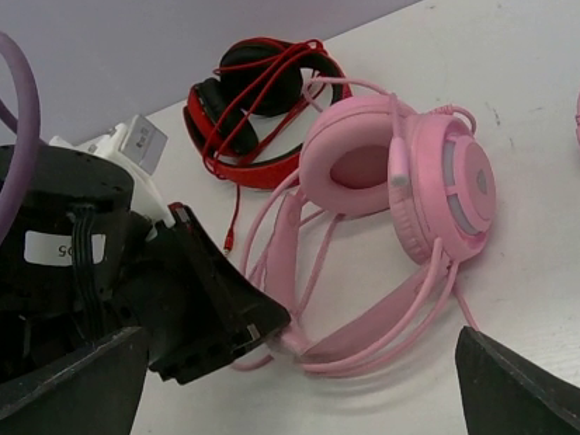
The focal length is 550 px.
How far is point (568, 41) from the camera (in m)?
0.479
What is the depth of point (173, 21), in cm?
66.1
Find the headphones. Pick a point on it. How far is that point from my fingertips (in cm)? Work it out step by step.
Where the fingertips would meet: pixel (300, 344), depth ≈ 14.9 cm
Headphones: pixel (374, 155), depth ≈ 42.0 cm
Forward = object depth − fingertip depth = 42.0 − 14.9 = 27.1 cm
Right of the fingertips ≈ 4.5 cm
Down from the fingertips ≈ -11.5 cm
Straight-line distance = √(forward² + right² + down²) = √(27.1² + 4.5² + (-11.5)²) = 29.8 cm
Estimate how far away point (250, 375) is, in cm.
44.3
